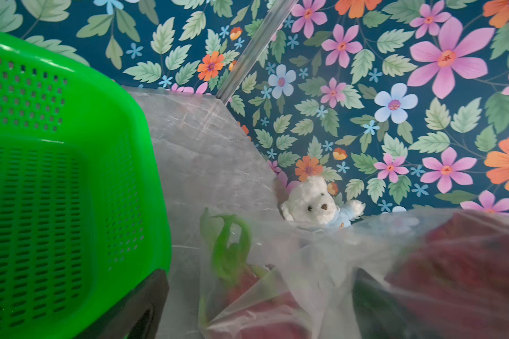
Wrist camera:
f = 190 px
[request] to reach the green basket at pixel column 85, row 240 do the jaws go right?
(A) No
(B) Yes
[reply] A
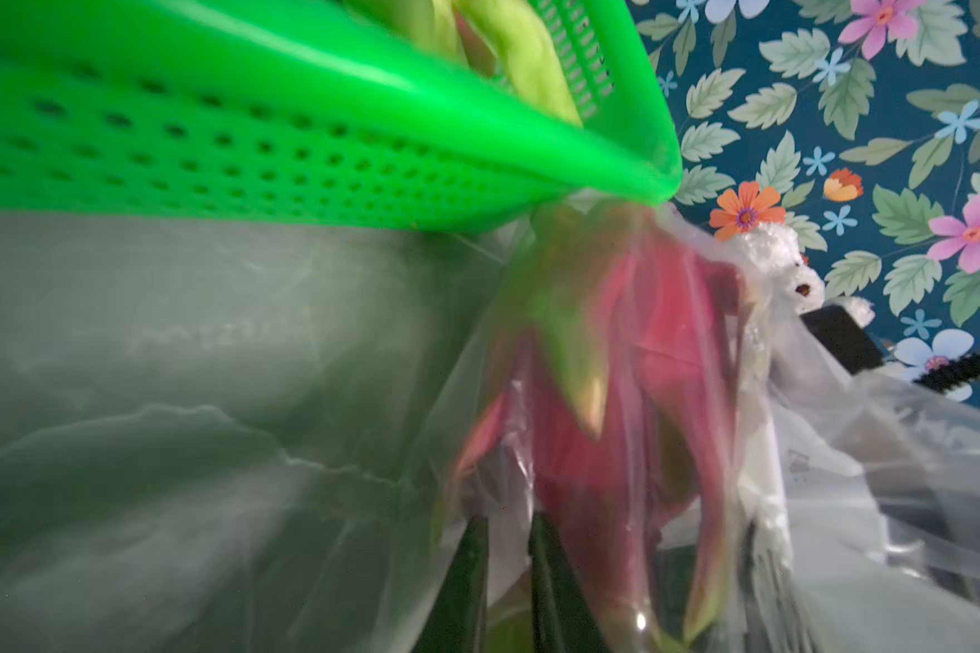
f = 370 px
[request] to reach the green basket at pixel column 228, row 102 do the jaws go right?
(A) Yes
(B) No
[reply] B
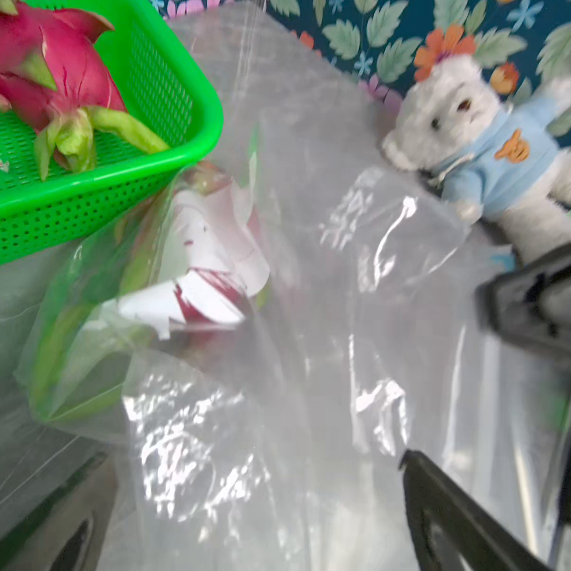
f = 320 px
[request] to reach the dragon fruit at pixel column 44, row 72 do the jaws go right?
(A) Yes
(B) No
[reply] B
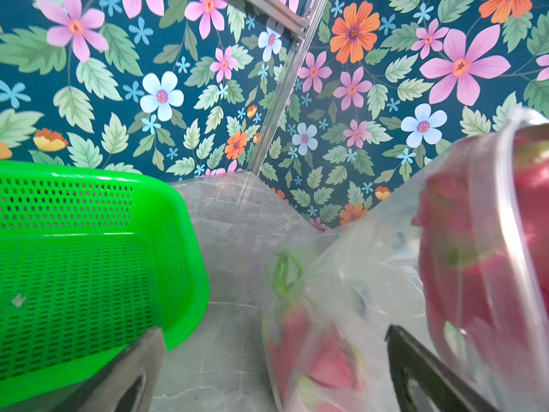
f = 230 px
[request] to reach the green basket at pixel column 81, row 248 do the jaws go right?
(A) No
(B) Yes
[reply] A
